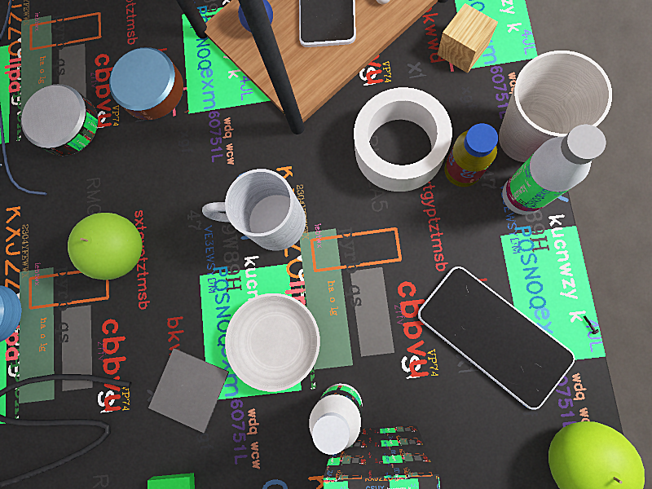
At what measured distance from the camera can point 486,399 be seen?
1.598ft

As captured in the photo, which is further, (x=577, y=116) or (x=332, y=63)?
(x=332, y=63)

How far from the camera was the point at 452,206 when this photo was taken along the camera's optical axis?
20.74 inches

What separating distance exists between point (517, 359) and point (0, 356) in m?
0.60

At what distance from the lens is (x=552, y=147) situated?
0.40 metres

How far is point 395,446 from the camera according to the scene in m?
0.41

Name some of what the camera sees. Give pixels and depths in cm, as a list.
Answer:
- phone (496, 337): 48.9 cm
- bottle (336, 419): 36.9 cm
- cup (553, 101): 49.9 cm
- tile (188, 389): 51.6 cm

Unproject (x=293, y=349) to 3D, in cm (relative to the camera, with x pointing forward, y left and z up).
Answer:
(51.2, 3.6, -11.9)

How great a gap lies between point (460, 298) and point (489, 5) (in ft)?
1.21

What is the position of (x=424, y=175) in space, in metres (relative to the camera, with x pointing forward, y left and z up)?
(0.493, -0.107, 0.075)

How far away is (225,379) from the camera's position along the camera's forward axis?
51.4 cm

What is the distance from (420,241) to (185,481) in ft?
1.21

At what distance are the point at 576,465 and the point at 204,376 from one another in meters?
0.39

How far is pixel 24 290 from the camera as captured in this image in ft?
1.84

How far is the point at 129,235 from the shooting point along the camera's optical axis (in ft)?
1.66

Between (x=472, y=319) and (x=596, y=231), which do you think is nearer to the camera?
(x=472, y=319)

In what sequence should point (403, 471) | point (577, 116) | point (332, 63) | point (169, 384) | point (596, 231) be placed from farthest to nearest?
point (596, 231), point (332, 63), point (169, 384), point (577, 116), point (403, 471)

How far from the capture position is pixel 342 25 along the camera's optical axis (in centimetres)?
56.0
